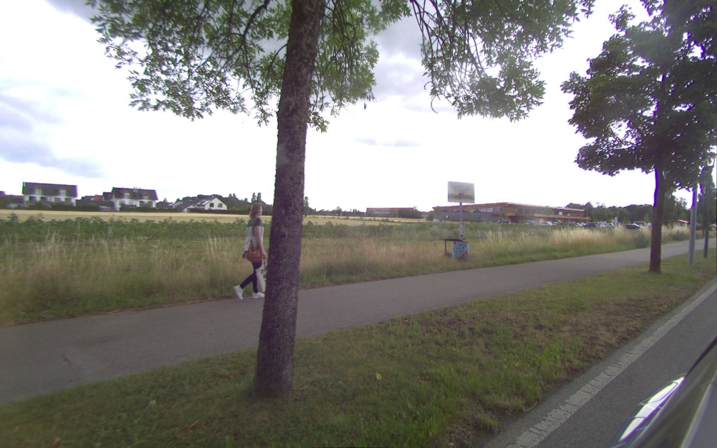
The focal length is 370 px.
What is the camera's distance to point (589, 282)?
8729 mm

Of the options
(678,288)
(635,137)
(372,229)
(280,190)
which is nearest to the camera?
(280,190)

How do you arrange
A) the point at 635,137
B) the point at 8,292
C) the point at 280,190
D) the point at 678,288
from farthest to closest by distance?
the point at 635,137
the point at 678,288
the point at 8,292
the point at 280,190

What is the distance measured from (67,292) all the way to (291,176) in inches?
213

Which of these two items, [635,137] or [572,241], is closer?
[635,137]

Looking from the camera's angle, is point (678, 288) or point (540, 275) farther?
point (540, 275)

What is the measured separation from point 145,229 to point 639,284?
2375 centimetres

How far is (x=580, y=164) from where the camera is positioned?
11.2m

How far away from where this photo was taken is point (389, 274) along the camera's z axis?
9.54 meters

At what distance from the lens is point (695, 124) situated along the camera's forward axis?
851cm

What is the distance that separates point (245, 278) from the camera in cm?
666

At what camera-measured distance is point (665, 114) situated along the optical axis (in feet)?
27.1

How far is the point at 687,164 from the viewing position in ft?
31.4

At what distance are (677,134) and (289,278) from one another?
32.3 feet

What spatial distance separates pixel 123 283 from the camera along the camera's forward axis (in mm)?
6649

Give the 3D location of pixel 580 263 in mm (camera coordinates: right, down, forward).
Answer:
(8014, 1483, 13069)

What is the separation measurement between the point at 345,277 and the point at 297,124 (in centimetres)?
627

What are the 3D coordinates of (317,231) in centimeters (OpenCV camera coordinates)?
(-283, 90, 2897)

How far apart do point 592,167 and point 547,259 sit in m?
4.18

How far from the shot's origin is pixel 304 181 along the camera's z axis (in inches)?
113

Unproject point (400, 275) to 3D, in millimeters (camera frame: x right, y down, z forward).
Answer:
(1209, 1401, 9688)

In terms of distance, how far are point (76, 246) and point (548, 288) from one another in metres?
17.3

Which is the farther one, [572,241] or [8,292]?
[572,241]
